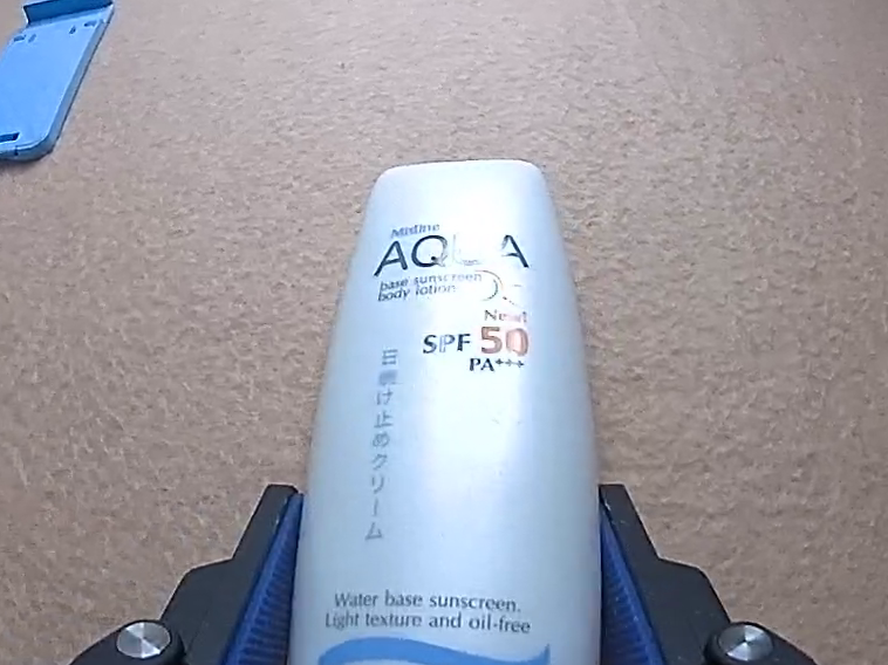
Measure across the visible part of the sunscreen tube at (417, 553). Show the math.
True span ≈ 4.4 cm
Edges: (298, 547), (601, 563)
Span in pixels = √((601 - 298)² + (563 - 547)²) = 303 px
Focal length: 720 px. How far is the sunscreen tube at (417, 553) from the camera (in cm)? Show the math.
Distance = focal length × true span / span in pixels = 720 × 4.4 / 303 = 10.5 cm
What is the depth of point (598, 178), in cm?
17.0
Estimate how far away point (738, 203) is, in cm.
16.7
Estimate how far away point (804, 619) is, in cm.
11.2
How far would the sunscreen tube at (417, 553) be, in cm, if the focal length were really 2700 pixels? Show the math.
Distance = focal length × true span / span in pixels = 2700 × 4.4 / 303 = 39.2 cm
